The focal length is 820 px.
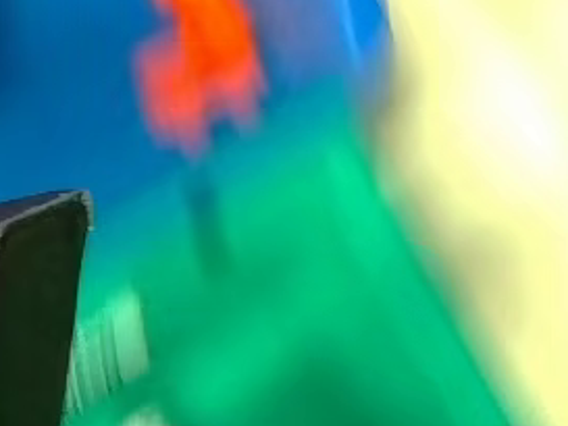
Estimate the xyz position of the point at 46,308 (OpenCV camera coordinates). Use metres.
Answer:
(-0.024, 0.010, 0.084)

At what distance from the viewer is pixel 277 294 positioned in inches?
7.48

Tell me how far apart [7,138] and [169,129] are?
0.121 ft

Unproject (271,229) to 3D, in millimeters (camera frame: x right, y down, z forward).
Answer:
(-3, 4, 192)

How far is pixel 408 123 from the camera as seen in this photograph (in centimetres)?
21.4

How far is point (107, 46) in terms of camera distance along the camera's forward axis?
0.642ft

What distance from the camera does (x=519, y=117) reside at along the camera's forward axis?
229 mm

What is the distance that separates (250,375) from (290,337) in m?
0.012

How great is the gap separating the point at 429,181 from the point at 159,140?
70 millimetres

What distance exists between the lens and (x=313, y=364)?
189 mm

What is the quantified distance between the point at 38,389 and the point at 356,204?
5.00 inches

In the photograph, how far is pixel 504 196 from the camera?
221 millimetres

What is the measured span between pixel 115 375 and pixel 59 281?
9.7 centimetres

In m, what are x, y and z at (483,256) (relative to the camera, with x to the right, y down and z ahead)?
(0.052, 0.011, 0.214)

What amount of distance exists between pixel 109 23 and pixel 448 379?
0.117 metres

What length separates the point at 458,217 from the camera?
213 mm

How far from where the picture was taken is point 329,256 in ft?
0.637

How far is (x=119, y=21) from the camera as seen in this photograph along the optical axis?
19.7 cm
